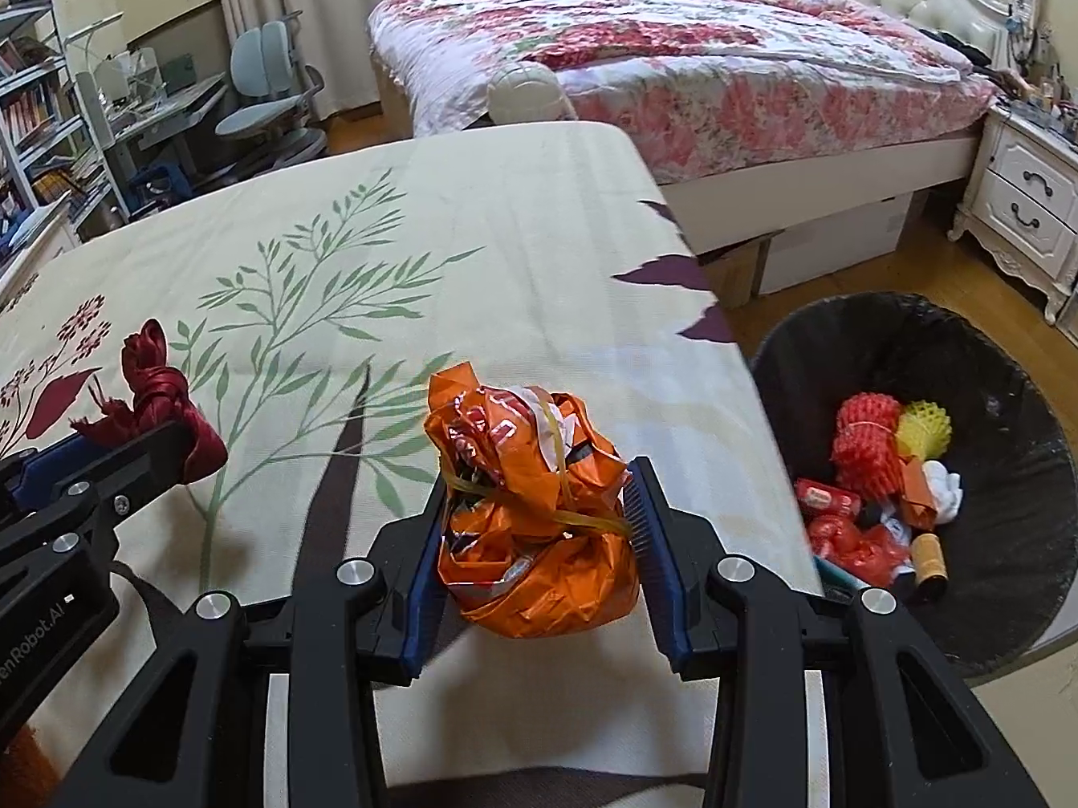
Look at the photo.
Can you estimate how wide the orange bag at (534,554) actually is?
A: 35 millimeters B: 130 millimeters C: 67 millimeters D: 18 millimeters
A
